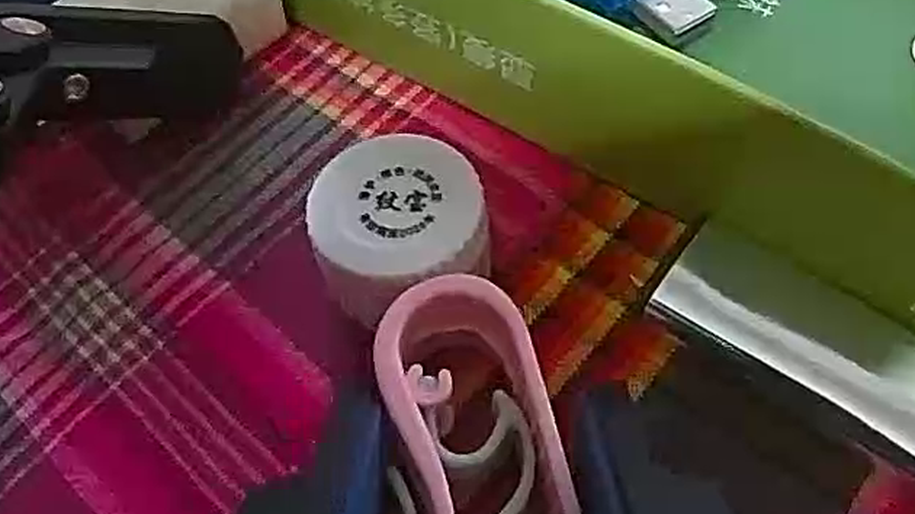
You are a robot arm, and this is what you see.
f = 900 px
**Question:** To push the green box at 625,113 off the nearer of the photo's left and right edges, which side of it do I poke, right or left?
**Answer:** Left

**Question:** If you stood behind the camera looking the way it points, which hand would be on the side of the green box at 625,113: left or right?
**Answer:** Right

